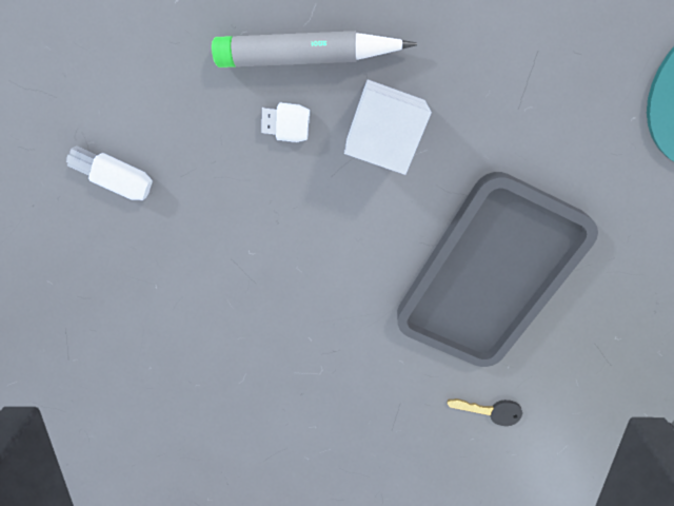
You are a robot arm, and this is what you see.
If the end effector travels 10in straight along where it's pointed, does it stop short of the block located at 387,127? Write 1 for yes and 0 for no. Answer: 0
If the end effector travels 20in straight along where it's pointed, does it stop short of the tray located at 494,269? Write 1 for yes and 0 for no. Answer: 0
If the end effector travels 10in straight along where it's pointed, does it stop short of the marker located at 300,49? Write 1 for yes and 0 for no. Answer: 0
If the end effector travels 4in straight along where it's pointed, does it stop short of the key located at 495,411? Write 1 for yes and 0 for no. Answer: 1
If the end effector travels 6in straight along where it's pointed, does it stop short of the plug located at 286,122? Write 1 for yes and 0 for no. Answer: 1
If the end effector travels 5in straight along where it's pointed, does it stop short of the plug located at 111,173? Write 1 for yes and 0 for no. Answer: 1
